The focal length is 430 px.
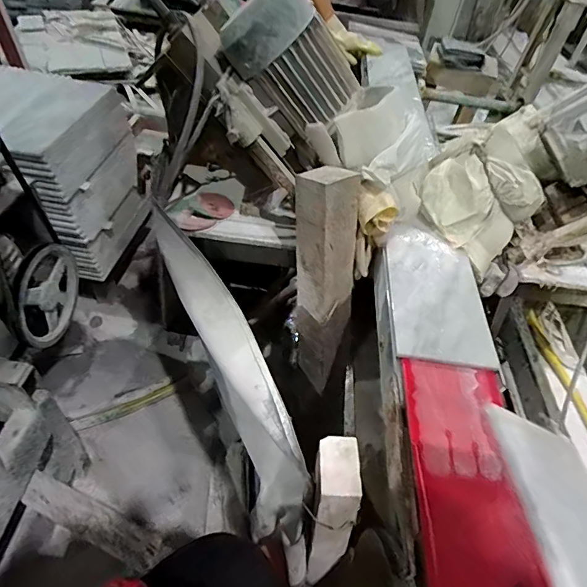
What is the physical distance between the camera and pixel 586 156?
0.706 m

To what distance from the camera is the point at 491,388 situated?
0.595 metres

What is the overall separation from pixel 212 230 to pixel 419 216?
1.309 feet

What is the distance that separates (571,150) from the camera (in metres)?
0.718

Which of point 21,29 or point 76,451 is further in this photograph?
point 21,29

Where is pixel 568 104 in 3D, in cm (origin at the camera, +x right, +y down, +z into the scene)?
(46.2, -31.7, 71.5)

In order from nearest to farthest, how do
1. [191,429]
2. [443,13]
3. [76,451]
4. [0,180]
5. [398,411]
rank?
[398,411] < [0,180] < [76,451] < [191,429] < [443,13]

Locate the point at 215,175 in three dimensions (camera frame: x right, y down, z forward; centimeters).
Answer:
(-17.0, -26.0, 93.6)

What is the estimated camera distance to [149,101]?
1931 millimetres

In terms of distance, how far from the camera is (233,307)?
75.9 cm

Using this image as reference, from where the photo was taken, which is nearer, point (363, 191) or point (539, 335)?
point (363, 191)

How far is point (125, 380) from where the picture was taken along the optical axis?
1278mm

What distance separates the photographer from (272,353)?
56.18 inches

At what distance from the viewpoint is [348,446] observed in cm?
53.4

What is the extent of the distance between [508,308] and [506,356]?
0.553 ft

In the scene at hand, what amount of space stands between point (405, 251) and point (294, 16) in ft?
1.334

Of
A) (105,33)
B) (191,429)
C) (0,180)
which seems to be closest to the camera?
(0,180)

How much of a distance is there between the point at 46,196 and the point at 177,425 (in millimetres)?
693

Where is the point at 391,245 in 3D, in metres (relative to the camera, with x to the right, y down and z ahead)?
(0.175, -0.085, 0.760)

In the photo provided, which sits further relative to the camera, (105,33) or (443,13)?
(443,13)

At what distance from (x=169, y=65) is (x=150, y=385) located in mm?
877

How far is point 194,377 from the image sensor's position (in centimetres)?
127.4

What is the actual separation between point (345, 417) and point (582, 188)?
0.629 metres
